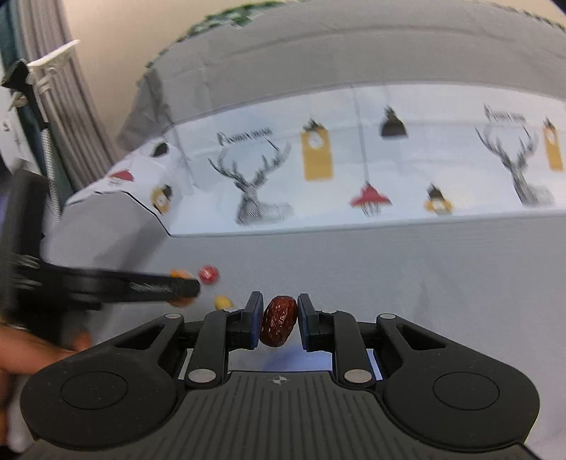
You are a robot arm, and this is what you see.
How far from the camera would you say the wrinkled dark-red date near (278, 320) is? 132 millimetres
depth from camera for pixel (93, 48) 618 millimetres
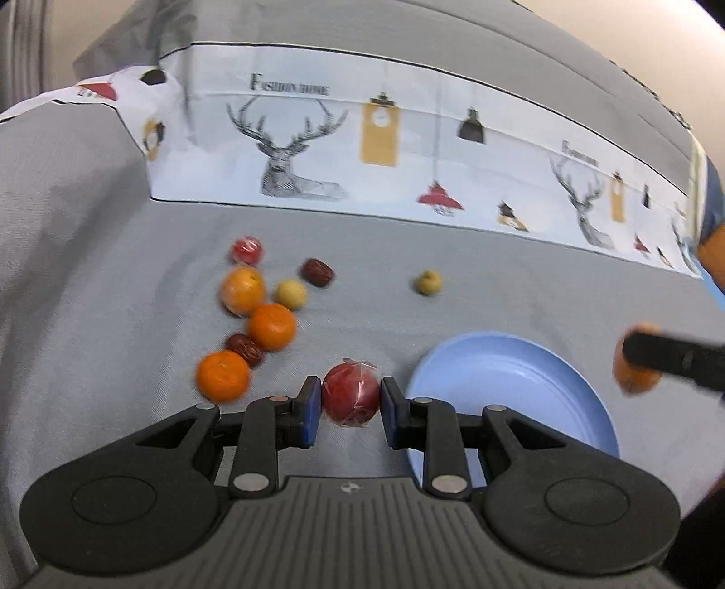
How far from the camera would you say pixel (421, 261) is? 391 millimetres
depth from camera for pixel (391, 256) 388 millimetres
